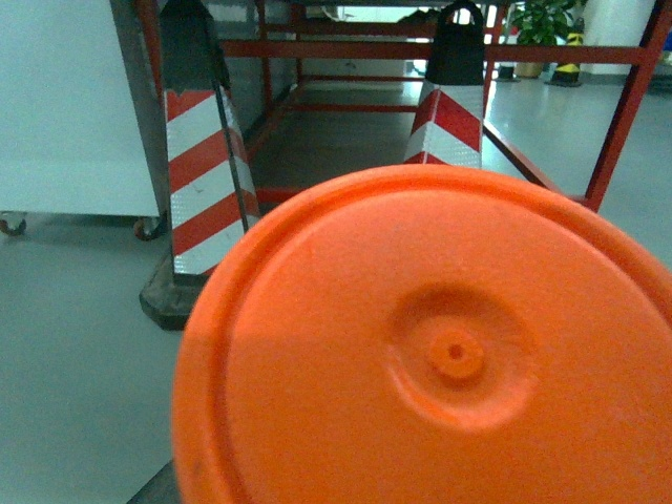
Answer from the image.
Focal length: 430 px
- what is distance between the point at (x=180, y=39) and the point at (x=441, y=127)
(Unit: centimetres) Answer in a sentence.
- In the real scene, the point at (x=180, y=39) and the point at (x=441, y=127) are separated by 53.4 cm, point to point.
- How much extra depth does the point at (x=218, y=58) have over the point at (x=494, y=322) in centimetres? Answer in a sentence.
- Along the optical axis, the point at (x=218, y=58) is offset behind the point at (x=494, y=322) by 75.2 cm.
- closest to cam between the point at (x=503, y=308) and the point at (x=441, y=127)? Answer in a sentence.
- In the depth comparison of the point at (x=503, y=308) and the point at (x=441, y=127), the closer one is the point at (x=503, y=308).
- The point at (x=180, y=39) is how far from the camera in centimetres? Answer in a sentence.
- The camera's distance to the point at (x=180, y=39) comes out to 77.5 cm.
- Say the depth of the point at (x=446, y=65). (Unit: centimetres) Answer in a sentence.
- Along the camera's viewing axis, the point at (x=446, y=65) is 83.1 cm out.
- What's the distance to the point at (x=173, y=108) from the camera position in centimetres? Answer in a sentence.
- From the viewpoint of this photo, the point at (x=173, y=108) is 82.0 cm away.
